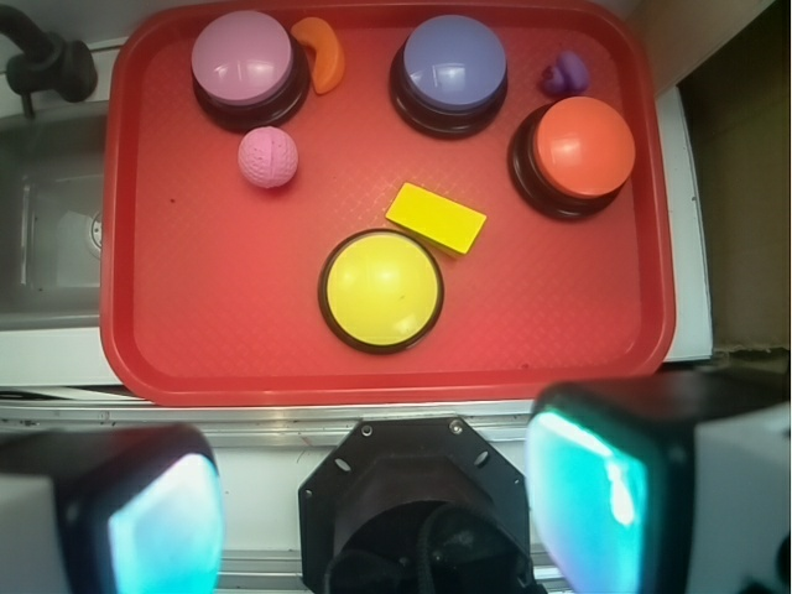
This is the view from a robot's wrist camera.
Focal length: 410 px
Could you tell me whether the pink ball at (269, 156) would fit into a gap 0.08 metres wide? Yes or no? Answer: Yes.
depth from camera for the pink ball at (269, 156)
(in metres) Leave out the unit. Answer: 0.270
